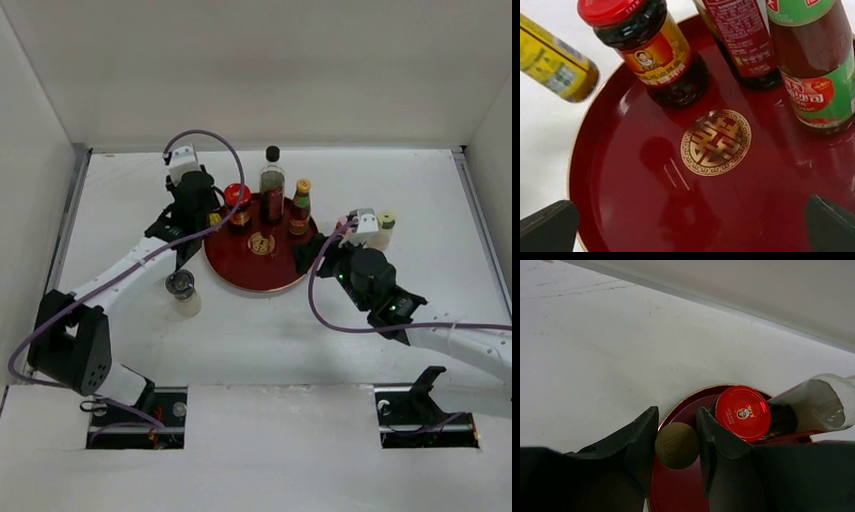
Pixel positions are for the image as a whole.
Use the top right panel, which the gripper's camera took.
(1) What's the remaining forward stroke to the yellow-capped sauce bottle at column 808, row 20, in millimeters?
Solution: About 124 millimeters
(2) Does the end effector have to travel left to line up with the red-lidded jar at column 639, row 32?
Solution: Yes
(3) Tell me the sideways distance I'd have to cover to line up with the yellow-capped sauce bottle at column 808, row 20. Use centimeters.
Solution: Right: 6.6 centimeters
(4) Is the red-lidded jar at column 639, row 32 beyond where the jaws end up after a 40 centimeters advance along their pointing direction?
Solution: No
